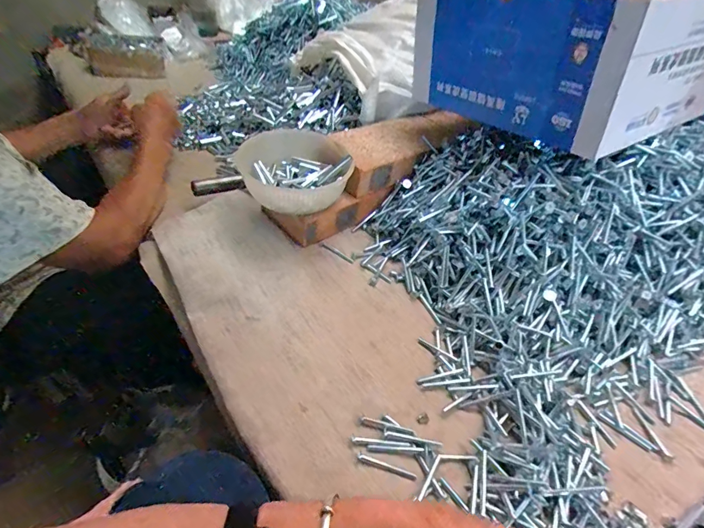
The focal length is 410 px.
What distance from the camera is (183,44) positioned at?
114.9 centimetres

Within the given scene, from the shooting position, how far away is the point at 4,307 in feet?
1.914

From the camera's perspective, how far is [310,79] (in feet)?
2.692

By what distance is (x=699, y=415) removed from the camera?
17.26 inches

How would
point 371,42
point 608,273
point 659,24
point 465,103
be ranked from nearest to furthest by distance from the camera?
point 659,24 < point 608,273 < point 465,103 < point 371,42

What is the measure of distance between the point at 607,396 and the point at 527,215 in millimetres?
221

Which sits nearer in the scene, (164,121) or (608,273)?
(608,273)

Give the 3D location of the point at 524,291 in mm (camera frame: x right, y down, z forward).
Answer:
(208, 33, 498)

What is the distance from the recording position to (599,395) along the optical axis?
0.450 m

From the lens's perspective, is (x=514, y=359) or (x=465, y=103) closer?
(x=514, y=359)

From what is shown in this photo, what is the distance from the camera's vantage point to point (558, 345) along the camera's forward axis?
1.556 feet

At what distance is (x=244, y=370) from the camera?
0.446m

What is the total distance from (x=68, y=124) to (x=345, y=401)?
0.674 meters

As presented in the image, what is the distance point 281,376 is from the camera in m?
0.446

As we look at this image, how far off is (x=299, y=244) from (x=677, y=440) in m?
0.487

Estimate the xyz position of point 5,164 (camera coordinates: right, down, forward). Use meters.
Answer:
(-0.405, -0.116, 0.481)

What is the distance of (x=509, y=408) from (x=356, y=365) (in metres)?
0.164

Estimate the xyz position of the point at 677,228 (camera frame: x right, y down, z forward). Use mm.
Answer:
(417, -45, 528)

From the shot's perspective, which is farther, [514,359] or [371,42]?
[371,42]

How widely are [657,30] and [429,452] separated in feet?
1.537

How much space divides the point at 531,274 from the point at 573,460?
213mm

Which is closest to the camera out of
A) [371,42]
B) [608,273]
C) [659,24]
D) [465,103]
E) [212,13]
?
[659,24]

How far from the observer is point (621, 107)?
45.4cm
